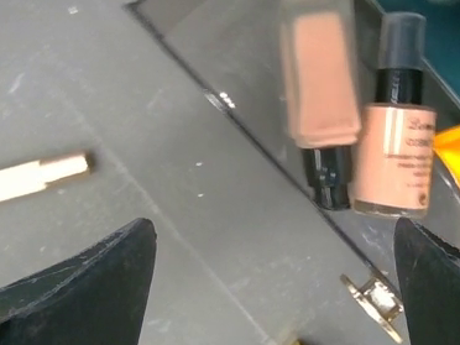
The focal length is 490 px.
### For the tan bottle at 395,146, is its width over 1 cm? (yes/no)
yes

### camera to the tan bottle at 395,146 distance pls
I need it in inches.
8.9 in

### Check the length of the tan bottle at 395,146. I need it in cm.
10.1 cm

